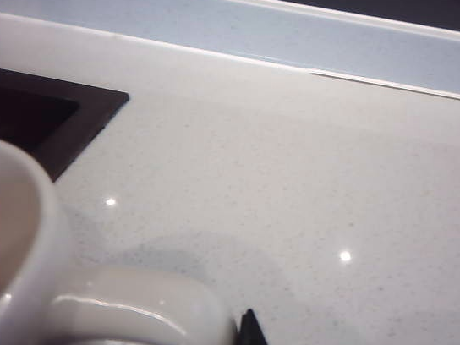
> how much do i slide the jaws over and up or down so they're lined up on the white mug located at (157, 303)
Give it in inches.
0.6in to the left, 0.5in up
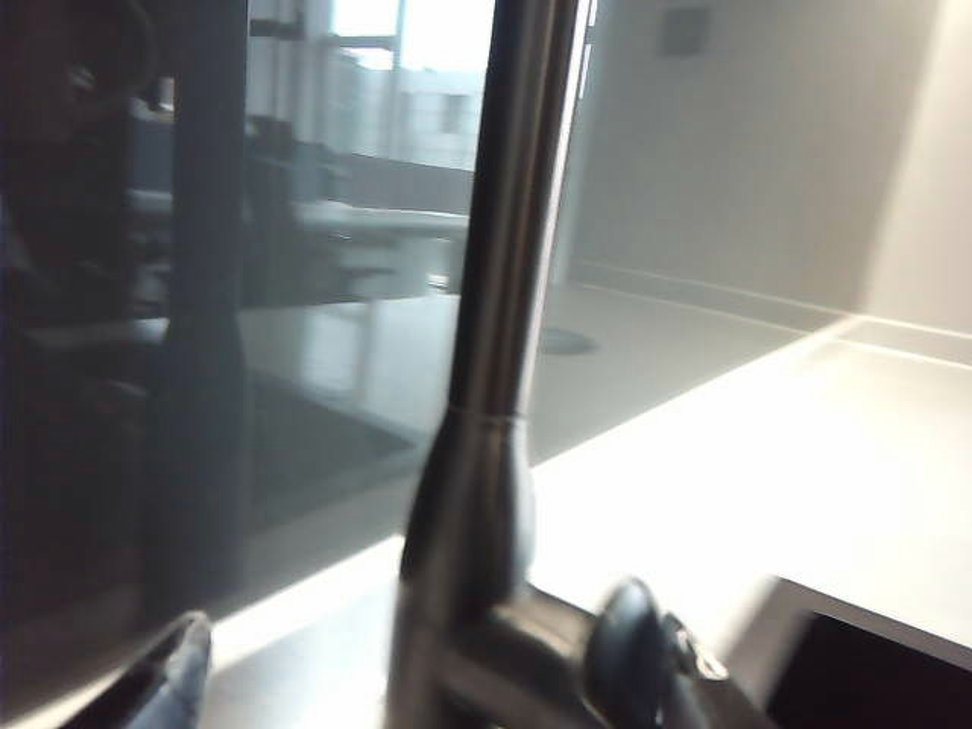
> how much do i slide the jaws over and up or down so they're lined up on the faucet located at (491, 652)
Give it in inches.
0.3in to the right, 2.8in down
